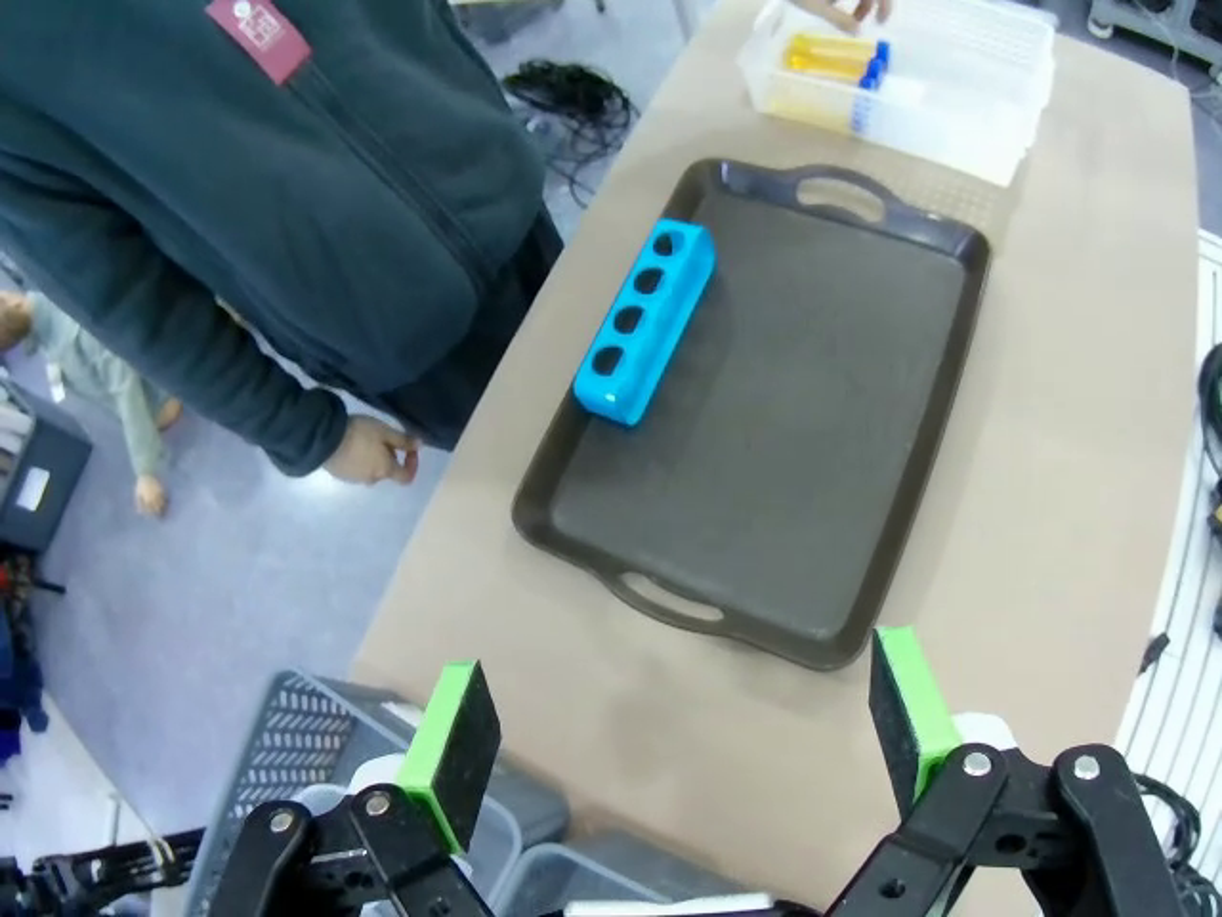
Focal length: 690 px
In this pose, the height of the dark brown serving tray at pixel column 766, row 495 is 20 mm.
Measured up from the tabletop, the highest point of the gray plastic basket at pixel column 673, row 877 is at 108 mm.
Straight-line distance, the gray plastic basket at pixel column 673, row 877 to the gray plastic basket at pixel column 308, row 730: 301 mm.
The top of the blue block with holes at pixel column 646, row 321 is 63 mm above the tabletop.
